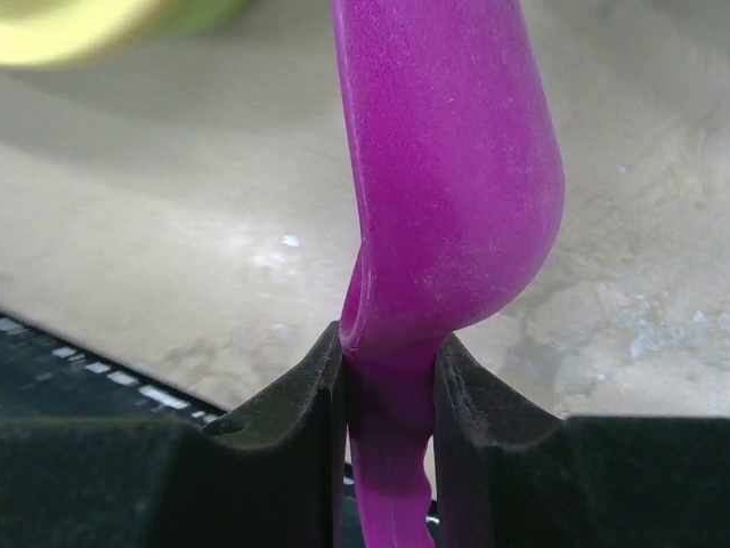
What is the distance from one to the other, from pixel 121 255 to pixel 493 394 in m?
0.221

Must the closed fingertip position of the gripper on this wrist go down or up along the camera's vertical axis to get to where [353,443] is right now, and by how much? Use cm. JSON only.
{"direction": "down", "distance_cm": 2.7}

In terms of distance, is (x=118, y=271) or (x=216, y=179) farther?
(x=118, y=271)

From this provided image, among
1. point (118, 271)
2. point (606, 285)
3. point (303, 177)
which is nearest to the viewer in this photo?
point (606, 285)

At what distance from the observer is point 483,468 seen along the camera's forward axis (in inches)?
2.18

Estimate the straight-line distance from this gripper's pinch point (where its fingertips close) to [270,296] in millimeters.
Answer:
104

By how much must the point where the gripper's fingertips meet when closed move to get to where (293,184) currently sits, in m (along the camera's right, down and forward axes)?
(-0.040, -0.058, 0.075)

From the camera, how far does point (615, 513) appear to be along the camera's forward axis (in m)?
0.030

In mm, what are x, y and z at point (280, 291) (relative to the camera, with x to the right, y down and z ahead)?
(-40, 8, 238)

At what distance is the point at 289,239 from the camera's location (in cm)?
23.0

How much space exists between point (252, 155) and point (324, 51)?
2.15 inches

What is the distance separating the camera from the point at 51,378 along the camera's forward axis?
0.911 feet

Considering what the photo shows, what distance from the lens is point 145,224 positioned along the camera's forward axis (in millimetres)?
246

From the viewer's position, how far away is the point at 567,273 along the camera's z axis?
0.670 ft

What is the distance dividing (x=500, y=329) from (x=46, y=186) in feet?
0.759

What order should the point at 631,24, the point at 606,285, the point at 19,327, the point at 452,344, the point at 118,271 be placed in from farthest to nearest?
the point at 19,327
the point at 118,271
the point at 606,285
the point at 631,24
the point at 452,344

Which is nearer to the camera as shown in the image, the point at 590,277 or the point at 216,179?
the point at 590,277

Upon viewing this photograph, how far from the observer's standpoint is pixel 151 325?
0.259 meters

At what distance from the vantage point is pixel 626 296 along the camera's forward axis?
0.657 ft

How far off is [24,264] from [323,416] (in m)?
0.253

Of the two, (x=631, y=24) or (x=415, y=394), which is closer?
(x=415, y=394)

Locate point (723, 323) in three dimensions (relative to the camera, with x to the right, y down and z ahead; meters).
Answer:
(0.148, 0.020, 0.193)

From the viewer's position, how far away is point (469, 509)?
6.7 cm

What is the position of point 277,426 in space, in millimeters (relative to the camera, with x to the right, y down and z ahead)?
(-13, 23, 75)

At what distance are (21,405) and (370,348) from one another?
0.855 ft

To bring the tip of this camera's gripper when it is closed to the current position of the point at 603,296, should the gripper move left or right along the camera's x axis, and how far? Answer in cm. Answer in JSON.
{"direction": "right", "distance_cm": 9.3}

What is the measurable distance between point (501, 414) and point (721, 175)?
0.167m
